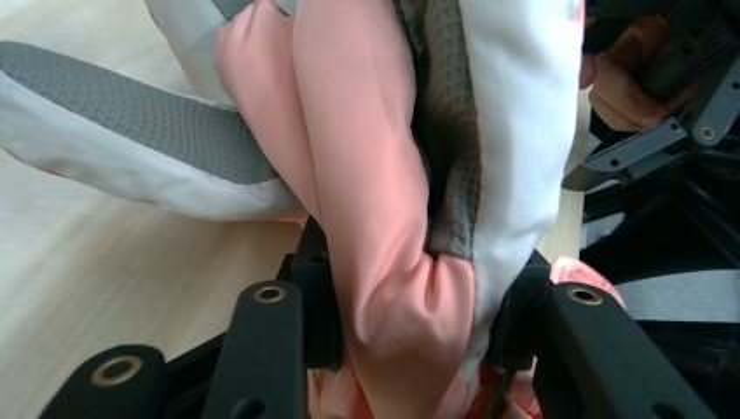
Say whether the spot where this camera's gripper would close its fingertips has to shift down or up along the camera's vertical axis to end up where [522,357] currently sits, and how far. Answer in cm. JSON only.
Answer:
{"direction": "down", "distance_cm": 2.3}

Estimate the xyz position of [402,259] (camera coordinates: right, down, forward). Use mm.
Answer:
(6, 9, 69)

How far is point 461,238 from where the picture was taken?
6.9cm

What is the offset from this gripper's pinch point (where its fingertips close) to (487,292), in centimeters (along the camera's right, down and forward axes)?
(1.2, 0.8, -4.3)

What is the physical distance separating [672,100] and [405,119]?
0.655 ft

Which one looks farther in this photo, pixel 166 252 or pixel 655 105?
pixel 655 105

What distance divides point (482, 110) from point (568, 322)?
0.124ft

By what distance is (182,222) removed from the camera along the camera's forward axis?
0.429 feet

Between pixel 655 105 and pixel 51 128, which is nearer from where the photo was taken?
pixel 51 128

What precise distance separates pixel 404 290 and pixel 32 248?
0.110 metres

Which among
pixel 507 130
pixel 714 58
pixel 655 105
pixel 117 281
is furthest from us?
pixel 655 105

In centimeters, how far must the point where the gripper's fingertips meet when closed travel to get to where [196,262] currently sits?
7.2

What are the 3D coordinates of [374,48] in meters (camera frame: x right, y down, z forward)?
(0.001, -0.028, 0.066)

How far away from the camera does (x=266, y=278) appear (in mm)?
140

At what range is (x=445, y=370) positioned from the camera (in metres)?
0.072

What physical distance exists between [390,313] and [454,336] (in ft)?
0.040

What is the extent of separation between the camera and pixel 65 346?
10.5 centimetres

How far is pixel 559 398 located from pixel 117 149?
0.091 m

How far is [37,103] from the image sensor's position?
6.2 centimetres

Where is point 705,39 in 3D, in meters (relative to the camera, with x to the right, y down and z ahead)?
(0.145, -0.074, 0.163)

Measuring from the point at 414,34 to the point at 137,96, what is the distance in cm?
5.6

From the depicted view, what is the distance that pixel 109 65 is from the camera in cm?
13.5

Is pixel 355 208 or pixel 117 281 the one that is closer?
pixel 355 208

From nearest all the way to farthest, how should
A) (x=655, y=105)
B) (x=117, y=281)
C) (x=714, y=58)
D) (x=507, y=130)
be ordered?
1. (x=507, y=130)
2. (x=117, y=281)
3. (x=714, y=58)
4. (x=655, y=105)

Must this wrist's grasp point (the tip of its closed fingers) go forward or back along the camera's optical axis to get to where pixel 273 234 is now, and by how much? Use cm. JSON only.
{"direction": "forward", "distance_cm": 3.3}

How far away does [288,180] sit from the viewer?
80mm

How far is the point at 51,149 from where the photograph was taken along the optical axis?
0.211 feet
